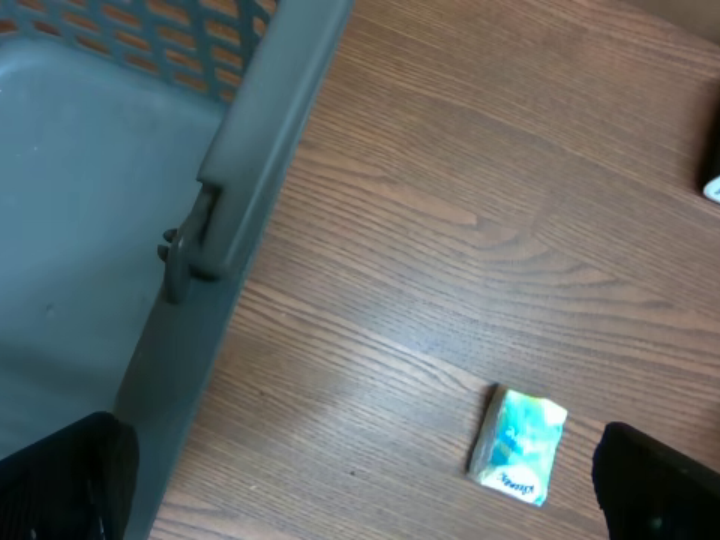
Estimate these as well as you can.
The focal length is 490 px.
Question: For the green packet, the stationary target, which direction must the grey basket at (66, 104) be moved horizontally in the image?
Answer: right

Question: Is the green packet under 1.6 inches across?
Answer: no

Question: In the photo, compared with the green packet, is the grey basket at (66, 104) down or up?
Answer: up

